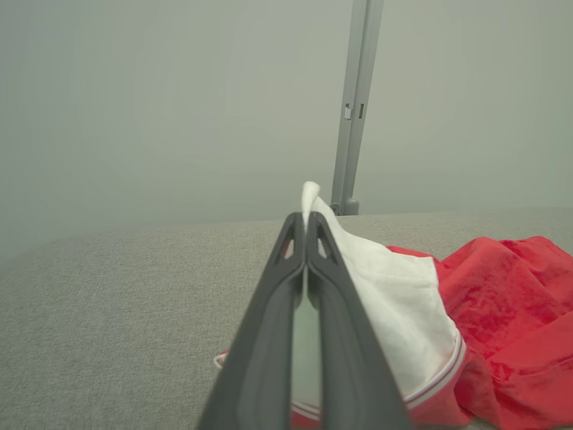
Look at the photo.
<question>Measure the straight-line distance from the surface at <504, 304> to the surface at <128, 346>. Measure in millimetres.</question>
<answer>331 mm.</answer>
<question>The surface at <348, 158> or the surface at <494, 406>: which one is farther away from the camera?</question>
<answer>The surface at <348, 158>.</answer>
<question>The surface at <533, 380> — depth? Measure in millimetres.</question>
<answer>205 mm.</answer>
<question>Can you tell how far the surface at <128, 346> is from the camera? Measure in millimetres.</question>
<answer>252 mm.</answer>
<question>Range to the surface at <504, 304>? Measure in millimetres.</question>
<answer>250 mm.</answer>
